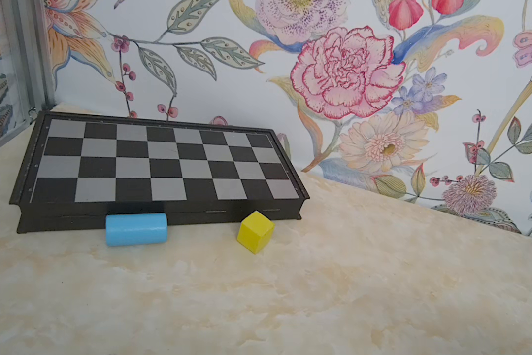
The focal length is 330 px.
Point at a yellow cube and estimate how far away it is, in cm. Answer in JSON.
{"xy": [256, 227], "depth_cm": 37.6}
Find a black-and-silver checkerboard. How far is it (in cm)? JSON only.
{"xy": [105, 165], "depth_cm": 36.7}
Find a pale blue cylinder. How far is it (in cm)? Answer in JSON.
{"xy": [132, 229], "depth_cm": 33.1}
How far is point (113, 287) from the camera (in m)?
0.307
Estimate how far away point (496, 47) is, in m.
0.451
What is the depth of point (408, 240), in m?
0.486
